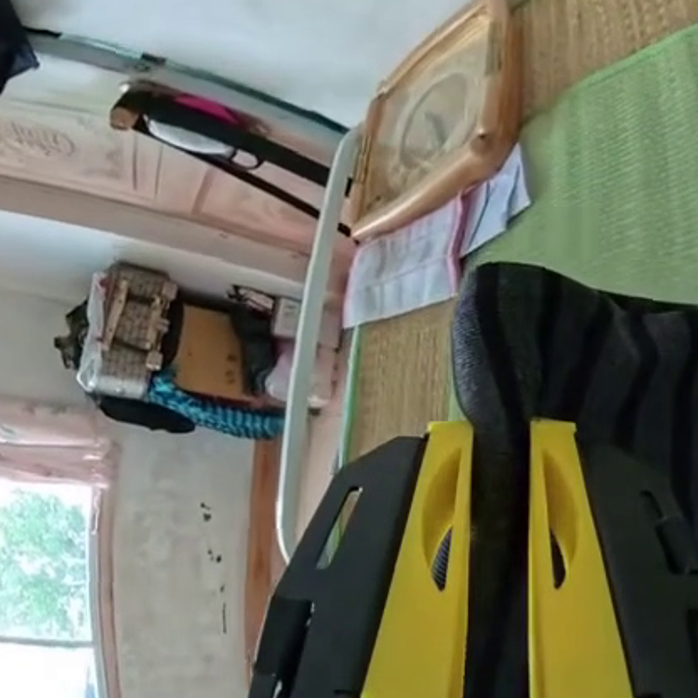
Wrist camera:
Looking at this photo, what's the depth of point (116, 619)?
Relative to the camera, point (116, 619) sits at a depth of 354 centimeters.
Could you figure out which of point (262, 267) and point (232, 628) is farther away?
Of point (262, 267) and point (232, 628), the one sitting further away is point (232, 628).
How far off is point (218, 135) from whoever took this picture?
The distance between the lens and point (218, 135) is 152 centimeters.
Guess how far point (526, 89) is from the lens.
In this image, the depth of point (526, 89) is roughly 86 centimeters.
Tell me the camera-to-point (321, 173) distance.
The range from the camera to point (321, 173) is 159 centimeters.
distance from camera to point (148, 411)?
In this image, the depth of point (148, 411) is roughly 364 centimeters.
